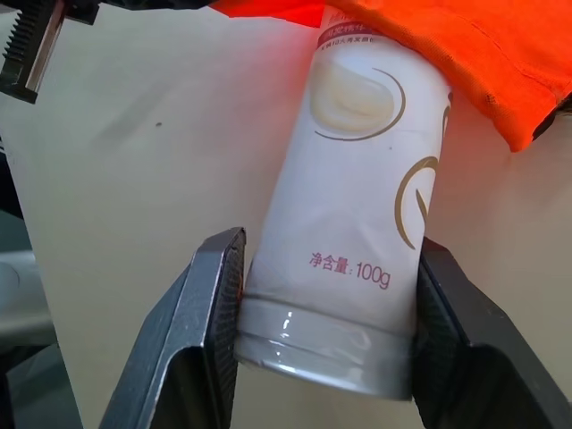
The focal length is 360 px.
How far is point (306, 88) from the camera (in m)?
0.10
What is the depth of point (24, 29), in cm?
13.8
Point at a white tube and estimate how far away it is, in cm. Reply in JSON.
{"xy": [357, 241], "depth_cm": 7.4}
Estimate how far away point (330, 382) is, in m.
0.07
